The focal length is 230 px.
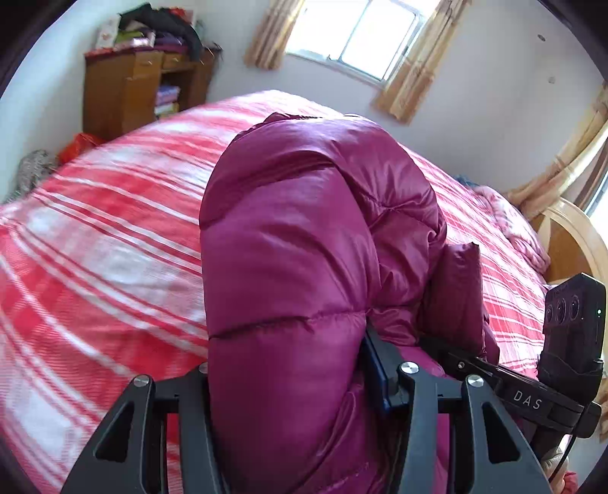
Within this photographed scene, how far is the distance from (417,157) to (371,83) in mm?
1144

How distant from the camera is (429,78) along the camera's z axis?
1.33m

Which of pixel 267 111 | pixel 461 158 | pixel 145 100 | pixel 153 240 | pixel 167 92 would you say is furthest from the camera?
pixel 461 158

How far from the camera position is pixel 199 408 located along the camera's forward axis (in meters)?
0.06

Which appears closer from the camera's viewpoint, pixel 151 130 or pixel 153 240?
pixel 153 240

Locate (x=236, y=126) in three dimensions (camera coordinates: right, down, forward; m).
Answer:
(-0.126, -0.246, 0.359)

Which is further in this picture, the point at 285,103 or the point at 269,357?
the point at 285,103

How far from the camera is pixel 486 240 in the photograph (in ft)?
2.05

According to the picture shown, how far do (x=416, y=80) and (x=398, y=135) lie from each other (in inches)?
23.24

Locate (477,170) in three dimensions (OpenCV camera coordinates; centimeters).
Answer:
(182.2, -95.8, 183.3)

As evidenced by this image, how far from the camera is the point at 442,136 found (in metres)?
1.72

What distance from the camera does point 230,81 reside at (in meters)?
1.66

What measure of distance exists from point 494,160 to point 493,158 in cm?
2.6

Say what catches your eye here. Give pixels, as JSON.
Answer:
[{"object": "puffy magenta jacket", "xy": [304, 236]}]

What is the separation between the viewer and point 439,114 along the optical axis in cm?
159.3

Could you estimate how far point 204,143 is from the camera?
28.0 centimetres

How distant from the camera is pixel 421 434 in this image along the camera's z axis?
0.147ft

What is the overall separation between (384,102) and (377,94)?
136 mm
